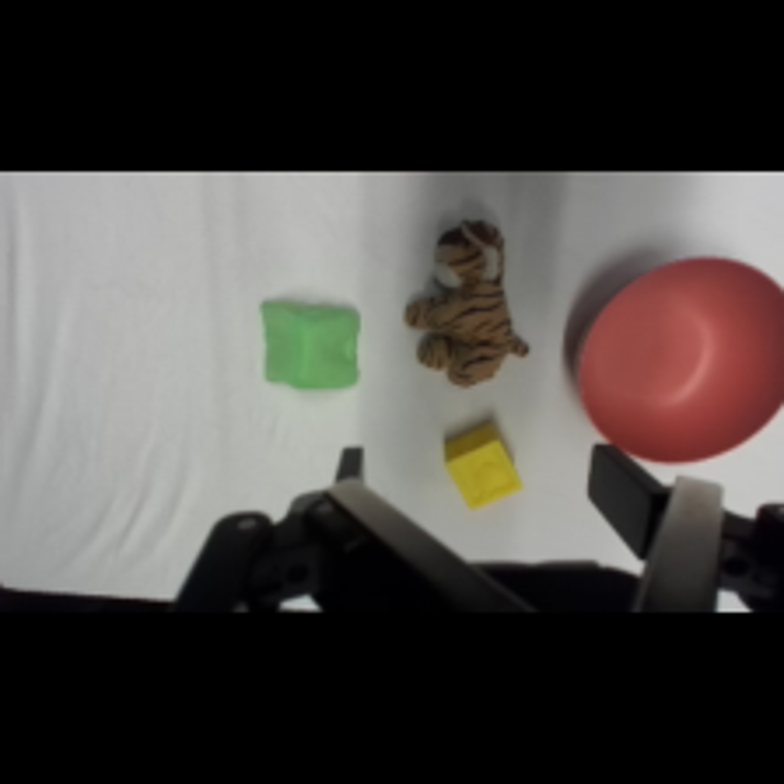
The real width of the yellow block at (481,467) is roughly 6 cm.
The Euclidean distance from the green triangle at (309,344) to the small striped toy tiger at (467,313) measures 14 cm.
